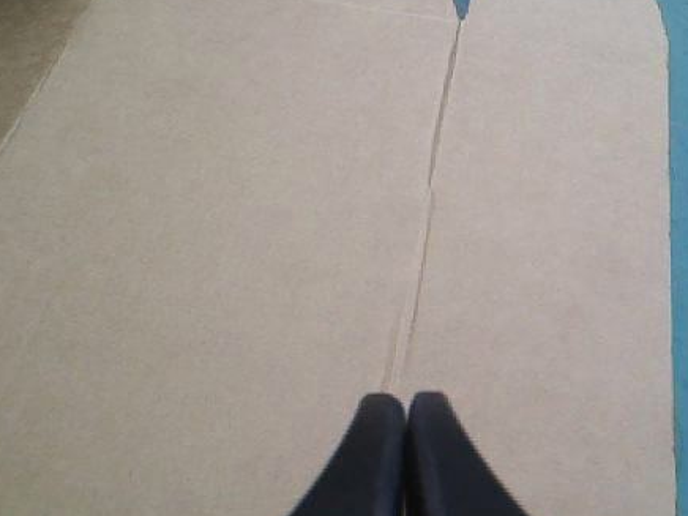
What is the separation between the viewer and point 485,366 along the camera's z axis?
28.6 cm

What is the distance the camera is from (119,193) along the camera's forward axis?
1.110ft

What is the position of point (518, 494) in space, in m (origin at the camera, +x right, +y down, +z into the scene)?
(0.058, 0.079, 0.260)

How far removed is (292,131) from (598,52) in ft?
0.505

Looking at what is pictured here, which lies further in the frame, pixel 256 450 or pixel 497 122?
pixel 497 122

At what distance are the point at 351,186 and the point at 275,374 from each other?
9.1cm

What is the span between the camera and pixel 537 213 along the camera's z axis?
322 mm

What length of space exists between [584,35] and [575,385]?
189 millimetres

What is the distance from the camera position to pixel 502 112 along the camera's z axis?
1.160ft

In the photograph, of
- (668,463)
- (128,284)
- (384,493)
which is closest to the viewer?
(384,493)

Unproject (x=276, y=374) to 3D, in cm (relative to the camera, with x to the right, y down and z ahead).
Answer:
(-2.4, 4.3, 28.9)

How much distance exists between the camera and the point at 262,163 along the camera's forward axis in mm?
344

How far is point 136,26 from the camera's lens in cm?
39.8

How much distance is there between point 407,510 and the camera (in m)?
0.102

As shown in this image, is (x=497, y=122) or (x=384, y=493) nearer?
(x=384, y=493)

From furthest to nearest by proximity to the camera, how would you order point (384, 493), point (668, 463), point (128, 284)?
point (128, 284), point (668, 463), point (384, 493)

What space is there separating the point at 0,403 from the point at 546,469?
193mm

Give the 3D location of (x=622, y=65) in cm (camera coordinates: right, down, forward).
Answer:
(13.3, -9.2, 36.6)

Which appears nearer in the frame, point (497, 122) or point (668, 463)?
point (668, 463)

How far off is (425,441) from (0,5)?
0.392 m

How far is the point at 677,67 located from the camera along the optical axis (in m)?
0.363

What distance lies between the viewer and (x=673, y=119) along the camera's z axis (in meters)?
0.345

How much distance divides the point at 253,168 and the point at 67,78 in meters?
0.108
